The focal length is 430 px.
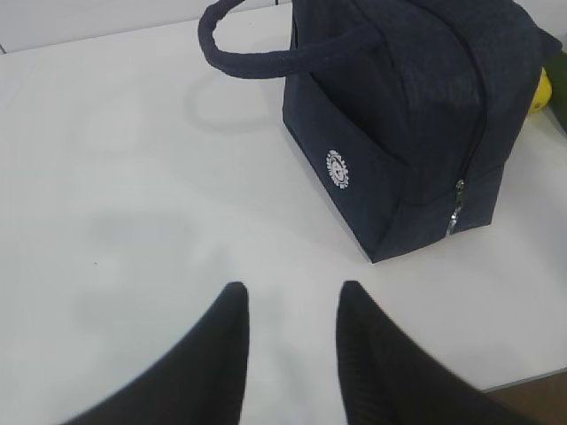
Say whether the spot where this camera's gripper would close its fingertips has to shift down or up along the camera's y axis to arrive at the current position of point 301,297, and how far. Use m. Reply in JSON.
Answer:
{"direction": "down", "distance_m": 0.051}

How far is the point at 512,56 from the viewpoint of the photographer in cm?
28.3

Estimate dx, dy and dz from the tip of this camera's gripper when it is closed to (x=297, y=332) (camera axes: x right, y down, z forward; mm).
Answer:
(8, 75, 237)

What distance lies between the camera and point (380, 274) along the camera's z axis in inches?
15.15

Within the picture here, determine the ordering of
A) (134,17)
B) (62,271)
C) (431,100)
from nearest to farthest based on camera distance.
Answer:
(431,100), (62,271), (134,17)

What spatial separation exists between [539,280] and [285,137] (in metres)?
0.282

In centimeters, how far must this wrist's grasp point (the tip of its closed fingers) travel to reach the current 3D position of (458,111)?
21.1

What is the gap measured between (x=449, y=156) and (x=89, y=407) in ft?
1.060

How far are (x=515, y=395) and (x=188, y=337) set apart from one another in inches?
12.59

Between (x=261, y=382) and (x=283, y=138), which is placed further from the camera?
(x=283, y=138)

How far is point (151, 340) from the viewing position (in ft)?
1.184

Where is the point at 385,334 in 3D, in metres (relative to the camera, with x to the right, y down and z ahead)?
(0.020, 0.027, 0.088)

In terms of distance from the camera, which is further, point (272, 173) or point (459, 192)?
point (272, 173)

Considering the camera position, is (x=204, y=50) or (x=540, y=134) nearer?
(x=204, y=50)

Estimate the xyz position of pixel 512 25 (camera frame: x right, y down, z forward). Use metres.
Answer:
(0.150, -0.113, 0.288)

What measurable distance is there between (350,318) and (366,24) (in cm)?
22.8

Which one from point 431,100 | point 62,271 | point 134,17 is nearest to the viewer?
point 431,100

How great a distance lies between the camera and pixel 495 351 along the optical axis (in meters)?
0.339

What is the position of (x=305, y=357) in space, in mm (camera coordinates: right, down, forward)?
(17, 126, 345)

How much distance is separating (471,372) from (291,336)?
139mm

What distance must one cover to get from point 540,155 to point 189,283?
37.7 centimetres

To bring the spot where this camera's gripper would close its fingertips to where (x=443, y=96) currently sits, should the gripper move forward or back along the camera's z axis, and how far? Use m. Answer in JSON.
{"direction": "forward", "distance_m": 0.152}

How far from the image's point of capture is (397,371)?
0.075 m

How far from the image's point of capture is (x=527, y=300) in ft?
1.190

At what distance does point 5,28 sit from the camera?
602 millimetres

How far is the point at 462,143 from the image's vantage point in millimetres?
297

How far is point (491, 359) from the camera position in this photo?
1.103 feet
